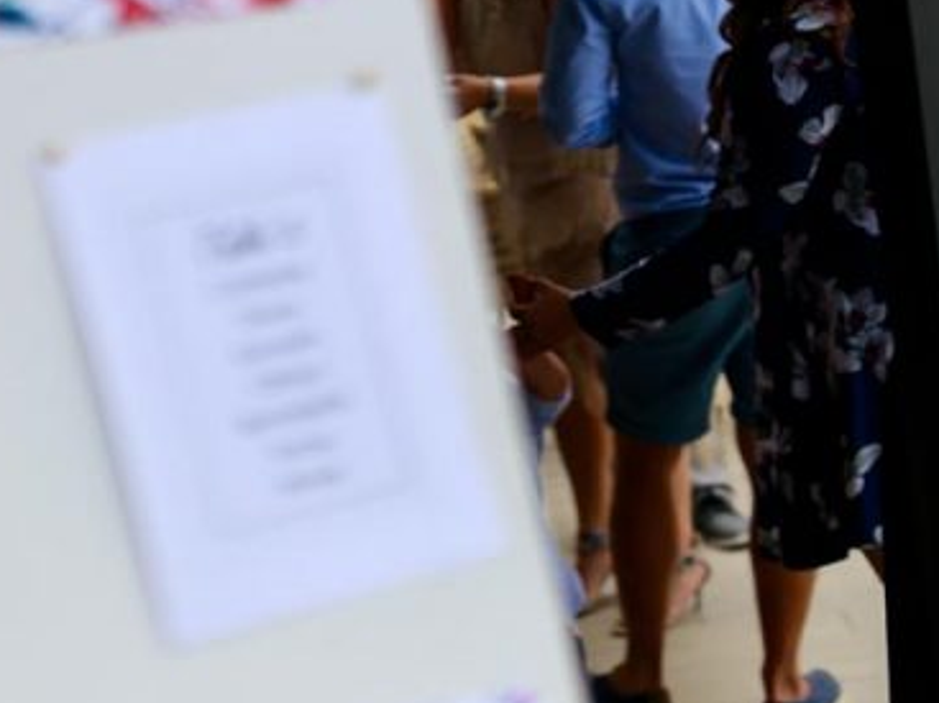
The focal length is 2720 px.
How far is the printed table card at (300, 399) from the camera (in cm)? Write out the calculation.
Opposite edges: (209, 112), (342, 605)
Physical span ≈ 24.9 cm
Span in the image = √((342 − 209)² + (605 − 112)²) = 511 px
Depth = focal length × physical span ÷ span in the image = 2720 × 24.9 ÷ 511 = 132.5 cm
